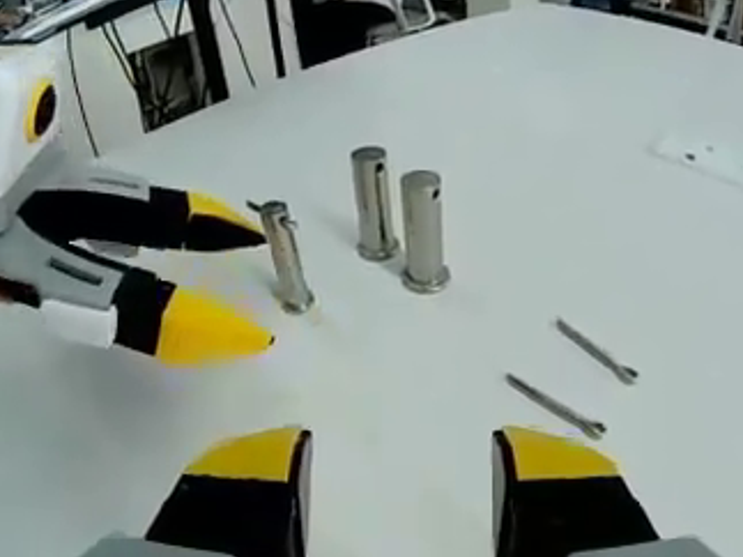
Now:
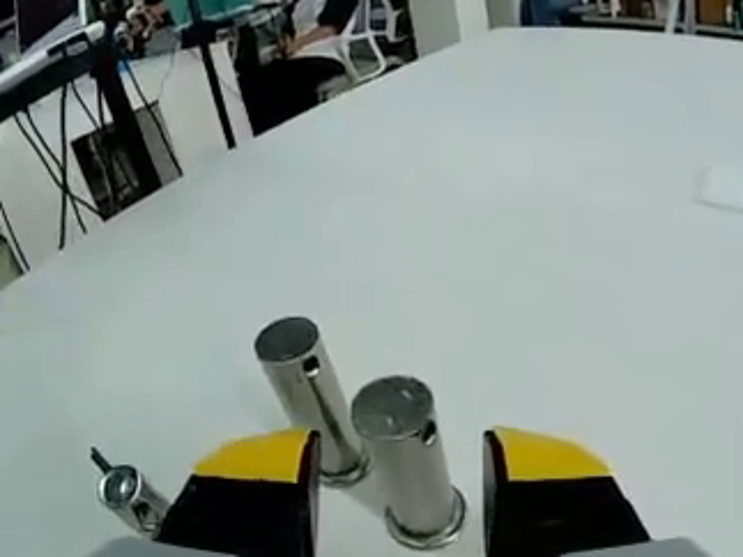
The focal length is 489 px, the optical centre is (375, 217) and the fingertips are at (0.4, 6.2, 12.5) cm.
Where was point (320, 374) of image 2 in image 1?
[383, 178]
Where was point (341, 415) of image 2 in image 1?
[388, 215]
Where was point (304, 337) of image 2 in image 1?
[377, 153]
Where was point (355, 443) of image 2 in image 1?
[391, 234]
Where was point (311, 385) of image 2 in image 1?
[376, 183]
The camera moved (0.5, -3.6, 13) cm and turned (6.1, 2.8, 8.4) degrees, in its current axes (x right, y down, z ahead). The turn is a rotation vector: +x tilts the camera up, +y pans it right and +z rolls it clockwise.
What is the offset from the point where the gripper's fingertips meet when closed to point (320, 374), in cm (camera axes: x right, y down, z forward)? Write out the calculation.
In image 1: (383, 178)
Lens distortion: small
With the camera's turn undone = (383, 178) rotated by (-6.1, -2.8, -8.4) degrees = (357, 231)
Shift in y = 231 - 374 = -143 px
Pixels from centre = 231 - 217 = 14 px
Depth = (focal length × move down - pixels from centre × move ahead) / shift = (489 × (-3.6) - 14 × 13) / (-143) = (-1760.4 - 182) / (-143) = -1942.4 / (-143) = 13.6 cm
Right of the camera ≈ -1.6 cm
Down from the camera ≈ 4.5 cm
Offset = (right, down, depth) - fingertips = (-1.6, 4.5, 13.6) - (0.4, 6.2, 12.5) = (-2.0, -1.7, 1.1) cm
If I closed now, would that point be between the fingertips? maybe
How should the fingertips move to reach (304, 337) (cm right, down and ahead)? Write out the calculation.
In image 1: (377, 153)
Lens distortion: small
With the camera's turn undone = (377, 153) rotated by (-6.1, -2.8, -8.4) degrees = (348, 207)
Shift in y = 207 - 337 = -130 px
Pixels from centre = 207 - 217 = -10 px
Depth = (focal length × move down - pixels from centre × move ahead) / shift = (489 × (-3.6) - (-10) × 13) / (-130) = (-1760.4 - (-130)) / (-130) = -1630.4 / (-130) = 12.5 cm
Right of the camera = (x - centre x) × depth / focal length = (304 - 375) × 12.5 / 489 = -1.8 cm
Down from the camera = (y - centre y) × depth / focal length = (337 - 217) × 12.5 / 489 = 3.1 cm
Offset = (right, down, depth) - fingertips = (-1.8, 3.1, 12.5) - (0.4, 6.2, 12.5) = (-2.2, -3.1, 0.0) cm
If I closed now, would that point be between the fingertips? no
